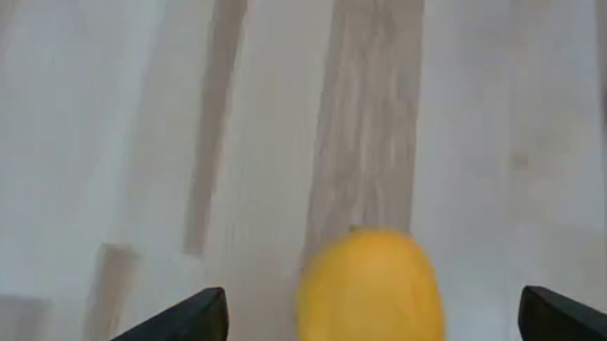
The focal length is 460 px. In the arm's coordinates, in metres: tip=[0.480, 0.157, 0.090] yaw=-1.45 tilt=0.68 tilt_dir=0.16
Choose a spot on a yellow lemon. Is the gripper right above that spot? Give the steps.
Yellow lemon: at (373, 338)
Going straight down, the gripper lands at: (368, 326)
Offset right in the picture ≈ 0.002 m
Offset up in the picture ≈ -0.003 m
Picture right, in the arm's axes = (cos(yaw), sin(yaw)) = (cos(-1.45), sin(-1.45)) = (0.121, -0.993)
Picture up, in the arm's axes = (-sin(yaw), cos(yaw)) = (0.993, 0.121)
Move = offset right × picture right + offset up × picture up = 0.002 × (0.121, -0.993) + (-0.003) × (0.993, 0.121) = (-0.003, -0.002) m
New position = tip + move = (0.480, 0.157) + (-0.003, -0.002) = (0.477, 0.155) m
Length of the move = √((-0.003)² + (-0.002)²) = 0.004 m
Lined up (within 0.02 m)? 0.004 < 0.02, so yes
